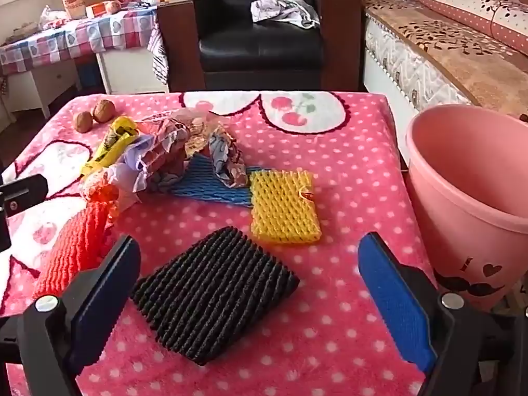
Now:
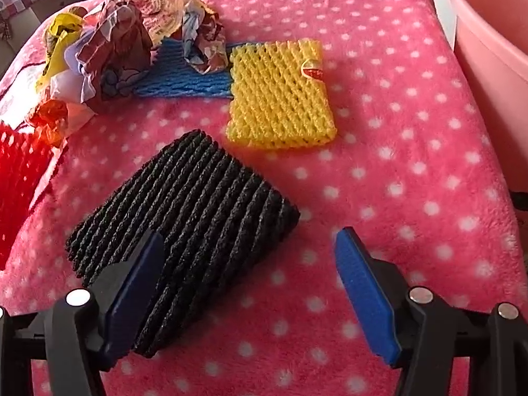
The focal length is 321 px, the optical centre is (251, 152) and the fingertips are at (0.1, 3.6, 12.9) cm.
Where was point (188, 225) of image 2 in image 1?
[231, 283]
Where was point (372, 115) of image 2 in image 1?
[344, 225]
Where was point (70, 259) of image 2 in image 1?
[135, 302]
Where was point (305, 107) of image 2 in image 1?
[302, 218]
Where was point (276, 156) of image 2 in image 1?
[281, 248]
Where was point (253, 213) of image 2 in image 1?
[273, 278]
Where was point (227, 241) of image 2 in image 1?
[257, 293]
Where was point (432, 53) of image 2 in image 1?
[388, 183]
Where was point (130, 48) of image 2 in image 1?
[176, 158]
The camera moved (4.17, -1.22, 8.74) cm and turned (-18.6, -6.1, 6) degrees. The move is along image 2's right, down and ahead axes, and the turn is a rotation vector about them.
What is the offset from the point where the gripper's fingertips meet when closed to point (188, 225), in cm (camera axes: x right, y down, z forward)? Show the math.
In image 1: (231, 283)
Lens distortion: small
With the camera's turn undone = (231, 283) rotated by (18.6, 6.1, -6) degrees = (273, 172)
Disparity in x = 273 - 188 = 85 px
Pixels from centre = 273 - 251 = 22 px
Depth = (focal length · move right - pixels from centre · move ahead) / disparity = (321 · 4.17 - 22 · 8.74) / 85 = (1338.57 - 192.28) / 85 = 1146.29 / 85 = 13.5 cm
Right of the camera = (x - centre x) · depth / focal length = (188 - 251) · 13.5 / 321 = -2.6 cm
Down from the camera = (y - centre y) · depth / focal length = (225 - 152) · 13.5 / 321 = 3.1 cm
Offset = (right, down, depth) - fingertips = (-2.6, 3.1, 13.5) - (0.1, 3.6, 12.9) = (-2.7, -0.5, 0.6) cm
If I closed now, would that point be between the fingertips? maybe
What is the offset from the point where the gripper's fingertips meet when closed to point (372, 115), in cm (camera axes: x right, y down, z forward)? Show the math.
In image 1: (344, 225)
Lens distortion: small
With the camera's turn undone = (344, 225) rotated by (18.6, 6.1, -6) degrees = (383, 108)
Disparity in x = 383 - 372 = 11 px
Pixels from centre = 383 - 251 = 132 px
Depth = (focal length · move right - pixels from centre · move ahead) / disparity = (321 · 4.17 - 132 · 8.74) / 11 = (1338.57 - 1153.68) / 11 = 184.89 / 11 = 16.8 cm
Right of the camera ≈ 6.8 cm
Down from the camera ≈ -2.0 cm
Offset = (right, down, depth) - fingertips = (6.8, -2.0, 16.8) - (0.1, 3.6, 12.9) = (6.7, -5.6, 3.9) cm
If I closed now, would that point be between the fingertips? no
